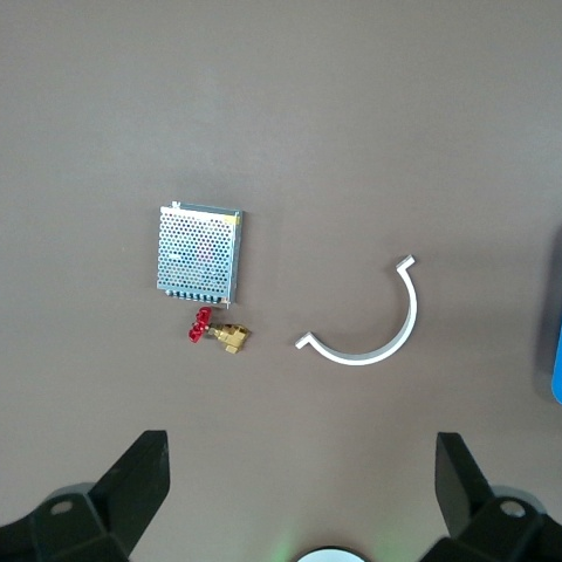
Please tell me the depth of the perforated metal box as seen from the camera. 0.589 m or so.
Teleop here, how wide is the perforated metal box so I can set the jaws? Around 0.106 m, I'd say.
